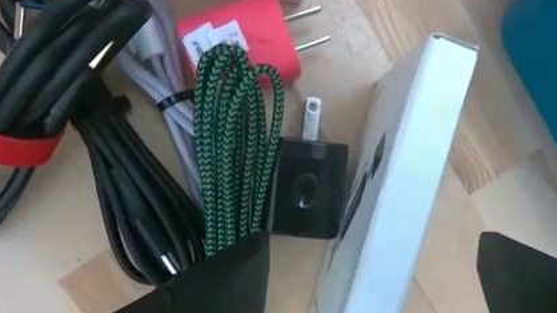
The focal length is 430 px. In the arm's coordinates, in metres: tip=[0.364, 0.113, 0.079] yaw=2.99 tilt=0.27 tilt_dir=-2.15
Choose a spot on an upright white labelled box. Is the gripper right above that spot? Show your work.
Upright white labelled box: at (392, 211)
Going straight down, the gripper lands at: (369, 238)
Offset right in the image ≈ 0.006 m
Offset up in the image ≈ 0.007 m
Image right, in the arm's axes = (cos(yaw), sin(yaw)) = (cos(2.99), sin(2.99)) = (-0.989, 0.151)
Image up, in the arm's axes = (-sin(yaw), cos(yaw)) = (-0.151, -0.989)
Move = offset right · image right + offset up · image up = 0.006 · (-0.989, 0.151) + 0.007 · (-0.151, -0.989) = (-0.007, -0.006) m
Target = tip + move = (0.364, 0.113) + (-0.007, -0.006) = (0.357, 0.107) m
Distance to move = √((-0.007)² + (-0.006)²) = 0.009 m
Lined up (within 0.02 m)? 0.009 < 0.02, so yes
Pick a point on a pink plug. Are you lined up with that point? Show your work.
Pink plug: at (240, 40)
Going straight down, the gripper lands at: (369, 238)
Offset right in the image ≈ -0.039 m
Offset up in the image ≈ 0.061 m
Image right, in the arm's axes = (cos(yaw), sin(yaw)) = (cos(2.99), sin(2.99)) = (-0.989, 0.151)
Image up, in the arm's axes = (-sin(yaw), cos(yaw)) = (-0.151, -0.989)
Move = offset right · image right + offset up · image up = -0.039 · (-0.989, 0.151) + 0.061 · (-0.151, -0.989) = (0.029, -0.066) m
Target = tip + move = (0.364, 0.113) + (0.029, -0.066) = (0.393, 0.047) m
Distance to move = √(0.029² + (-0.066)²) = 0.072 m
Lined up (within 0.02 m)? 0.072 ≥ 0.02, so no
